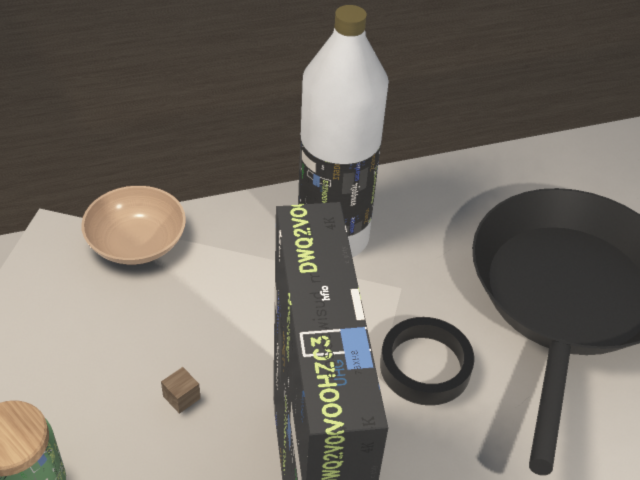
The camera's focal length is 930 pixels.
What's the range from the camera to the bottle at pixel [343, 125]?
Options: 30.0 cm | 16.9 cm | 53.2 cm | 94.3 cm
94.3 cm
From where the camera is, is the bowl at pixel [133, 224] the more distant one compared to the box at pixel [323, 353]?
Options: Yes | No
Yes
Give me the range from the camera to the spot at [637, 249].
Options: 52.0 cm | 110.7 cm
110.7 cm
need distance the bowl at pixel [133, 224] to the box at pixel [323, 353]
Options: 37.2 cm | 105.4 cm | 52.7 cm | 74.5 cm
52.7 cm
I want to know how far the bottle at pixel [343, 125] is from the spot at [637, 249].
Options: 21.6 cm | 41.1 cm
41.1 cm
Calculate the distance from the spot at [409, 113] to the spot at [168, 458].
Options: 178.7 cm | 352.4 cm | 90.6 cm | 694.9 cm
178.7 cm
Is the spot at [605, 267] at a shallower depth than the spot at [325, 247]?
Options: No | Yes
No
